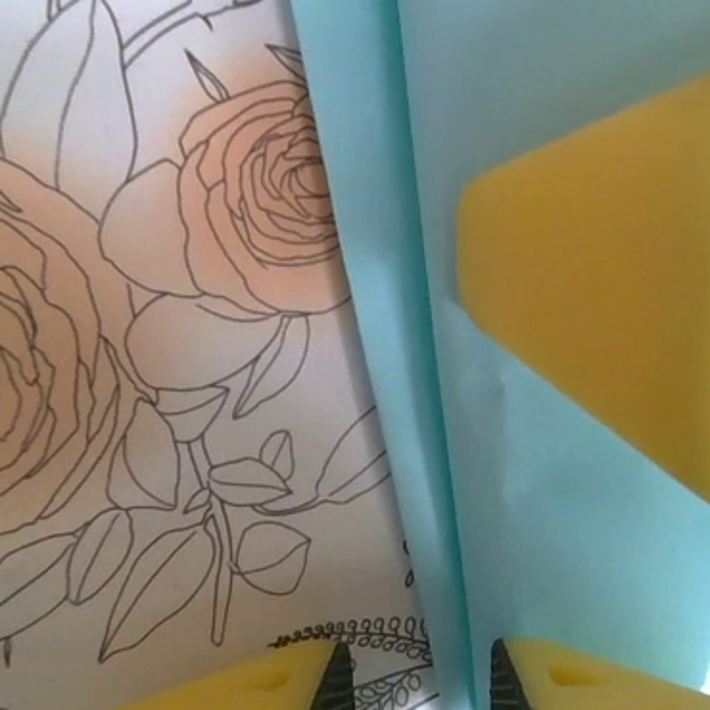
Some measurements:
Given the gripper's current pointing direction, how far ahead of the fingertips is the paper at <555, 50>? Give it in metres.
About 0.035 metres.

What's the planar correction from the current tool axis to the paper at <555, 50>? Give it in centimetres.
1.7 centimetres right, 7.0 centimetres up.

